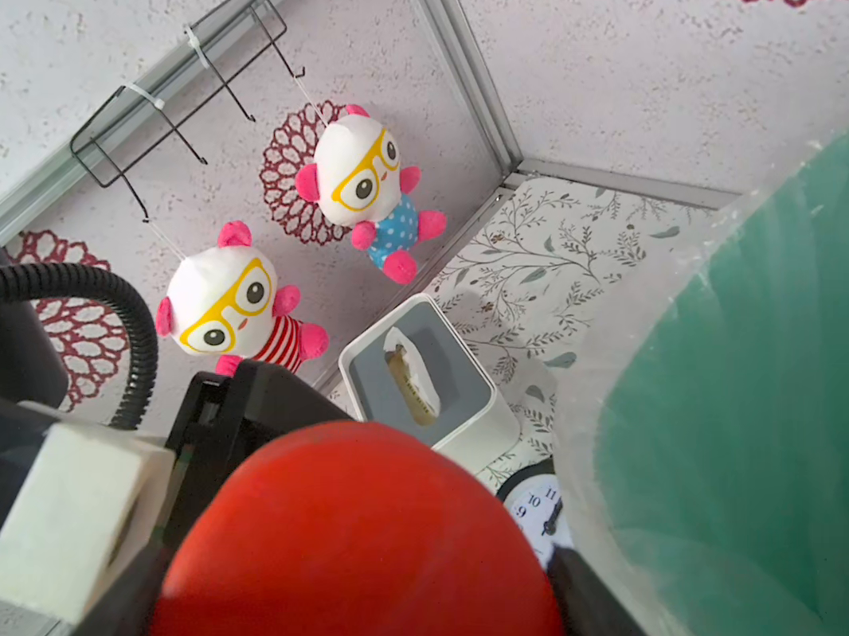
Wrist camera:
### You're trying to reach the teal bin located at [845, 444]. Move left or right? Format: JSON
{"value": "right"}

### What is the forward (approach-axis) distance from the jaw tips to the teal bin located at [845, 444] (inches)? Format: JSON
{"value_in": 4.7}

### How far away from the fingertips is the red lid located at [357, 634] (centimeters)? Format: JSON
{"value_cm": 1.8}

